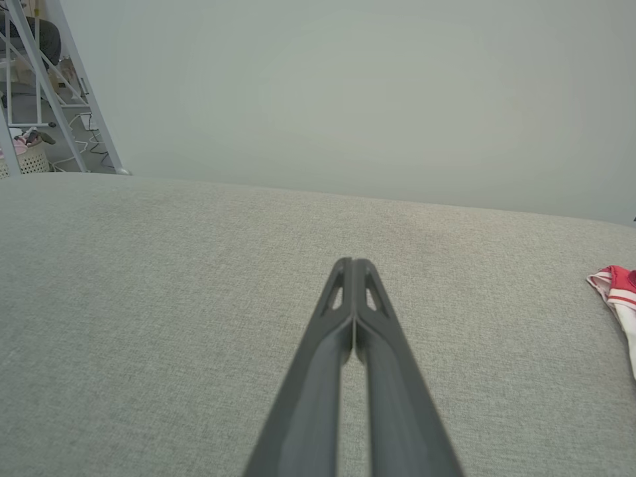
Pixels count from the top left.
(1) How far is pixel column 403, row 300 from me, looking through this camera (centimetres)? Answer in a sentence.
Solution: Relative to the camera, pixel column 403, row 300 sits at a depth of 28.8cm.
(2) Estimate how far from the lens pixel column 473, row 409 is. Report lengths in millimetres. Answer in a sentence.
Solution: Measured from the camera, pixel column 473, row 409 is 209mm away.
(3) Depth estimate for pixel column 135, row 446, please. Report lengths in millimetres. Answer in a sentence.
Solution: From where the picture was taken, pixel column 135, row 446 is about 206mm away.
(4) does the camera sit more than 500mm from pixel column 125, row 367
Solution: no
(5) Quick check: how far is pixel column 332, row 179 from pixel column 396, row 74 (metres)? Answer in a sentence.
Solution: The estimated distance from pixel column 396, row 74 to pixel column 332, row 179 is 0.238m.
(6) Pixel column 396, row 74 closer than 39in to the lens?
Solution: yes
